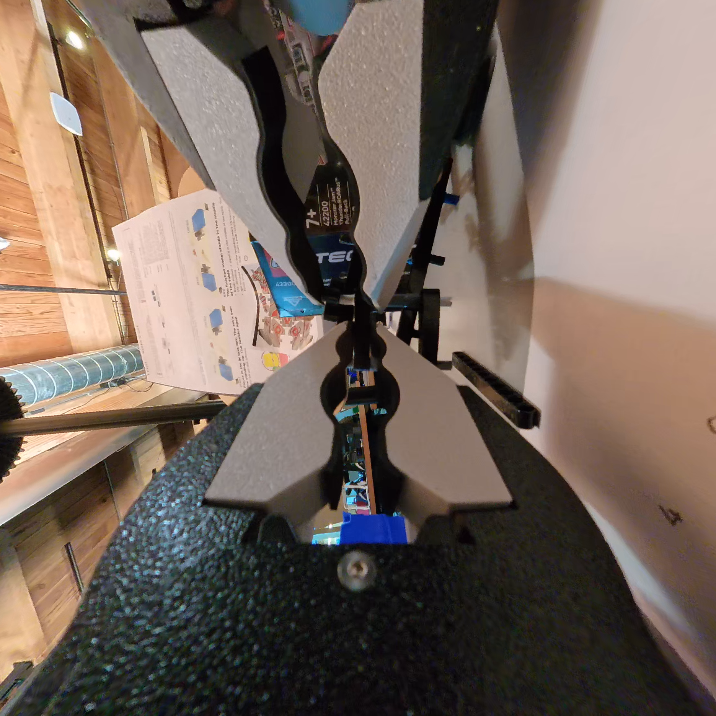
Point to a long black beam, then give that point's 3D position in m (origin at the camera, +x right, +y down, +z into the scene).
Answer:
(495, 389), at (0.065, 0.015, 0.145)

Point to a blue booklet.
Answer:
[282,286]

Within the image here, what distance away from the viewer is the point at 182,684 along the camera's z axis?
1.54 inches

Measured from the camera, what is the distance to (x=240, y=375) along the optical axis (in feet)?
1.483

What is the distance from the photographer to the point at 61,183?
2743mm

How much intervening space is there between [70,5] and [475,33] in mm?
5340

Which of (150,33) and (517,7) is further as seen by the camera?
(517,7)

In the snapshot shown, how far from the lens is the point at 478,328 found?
0.564 ft

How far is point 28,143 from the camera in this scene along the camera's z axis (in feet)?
8.751

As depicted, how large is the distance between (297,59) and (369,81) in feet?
0.707

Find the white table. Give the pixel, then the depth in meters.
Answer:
(628, 190), 0.074 meters

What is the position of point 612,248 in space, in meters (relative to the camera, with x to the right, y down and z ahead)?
(0.066, -0.028, 0.080)

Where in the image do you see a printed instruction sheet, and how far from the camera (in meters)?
(183, 294), 0.468 meters

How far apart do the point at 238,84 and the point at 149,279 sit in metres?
0.537

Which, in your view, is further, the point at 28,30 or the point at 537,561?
the point at 28,30

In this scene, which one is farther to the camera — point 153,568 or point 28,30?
point 28,30

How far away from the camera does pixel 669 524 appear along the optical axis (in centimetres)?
7.2

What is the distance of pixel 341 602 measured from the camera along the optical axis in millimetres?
46

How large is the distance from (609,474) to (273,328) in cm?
36.8

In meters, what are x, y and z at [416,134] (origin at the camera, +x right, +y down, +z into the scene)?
(0.015, -0.056, 0.077)

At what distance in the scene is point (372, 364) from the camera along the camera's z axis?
132mm
